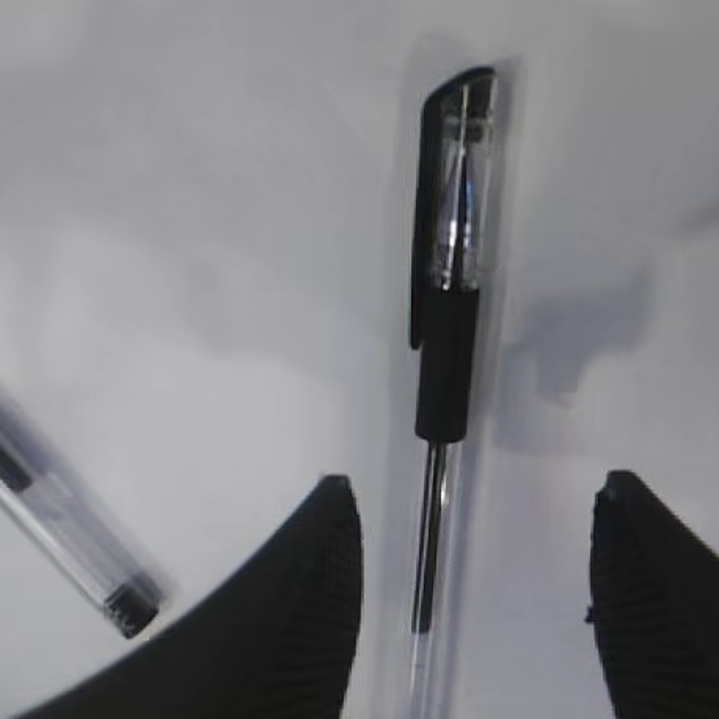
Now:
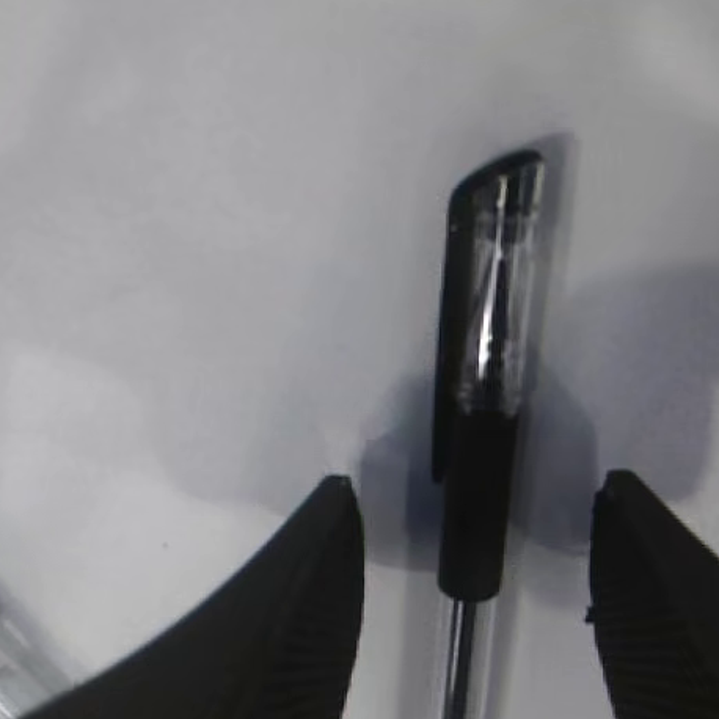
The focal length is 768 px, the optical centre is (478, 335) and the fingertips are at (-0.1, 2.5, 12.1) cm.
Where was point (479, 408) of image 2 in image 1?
[447, 281]
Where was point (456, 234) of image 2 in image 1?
[427, 135]
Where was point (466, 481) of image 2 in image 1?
[438, 346]
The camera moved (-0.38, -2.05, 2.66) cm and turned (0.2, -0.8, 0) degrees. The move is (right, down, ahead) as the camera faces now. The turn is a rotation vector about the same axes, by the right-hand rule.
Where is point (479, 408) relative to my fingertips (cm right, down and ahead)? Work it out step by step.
Same point in image 1: (447, 281)
Lens distortion: small
Without the rotation = (447, 281) rotated by (-0.2, 0.8, 0) degrees = (458, 284)
Parallax in y = 284 - 408 = -124 px
Pixels from centre = 284 - 335 = -51 px
Depth = (focal length × move down - pixels from centre × move ahead) / parallax = (768 × (-2.05) - (-51) × 2.66) / (-124) = (-1574.4 - (-135.66)) / (-124) = -1438.74 / (-124) = 11.6 cm
Right of the camera = (x - centre x) × depth / focal length = (479 - 478) × 11.6 / 768 = 0.0 cm
Down from the camera = (y - centre y) × depth / focal length = (408 - 335) × 11.6 / 768 = 1.1 cm
From the fingertips = (right, down, depth) - fingertips = (0.0, 1.1, 11.6) - (-0.1, 2.5, 12.1) = (0.1, -1.4, -0.5) cm
If I closed now, would that point be between the fingertips? maybe
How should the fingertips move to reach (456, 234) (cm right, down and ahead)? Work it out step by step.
Same point in image 1: (427, 135)
Lens distortion: small
Without the rotation = (427, 135) rotated by (-0.2, 0.8, 0) degrees = (438, 138)
Parallax in y = 138 - 234 = -96 px
Pixels from centre = 138 - 335 = -197 px
Depth = (focal length × move down - pixels from centre × move ahead) / parallax = (768 × (-2.05) - (-197) × 2.66) / (-96) = (-1574.4 - (-524.02)) / (-96) = -1050.38 / (-96) = 10.9 cm
Right of the camera = (x - centre x) × depth / focal length = (456 - 478) × 10.9 / 768 = -0.3 cm
Down from the camera = (y - centre y) × depth / focal length = (234 - 335) × 10.9 / 768 = -1.4 cm
From the fingertips = (right, down, depth) - fingertips = (-0.3, -1.4, 10.9) - (-0.1, 2.5, 12.1) = (-0.2, -3.9, -1.2) cm
If I closed now, would that point be between the fingertips? no
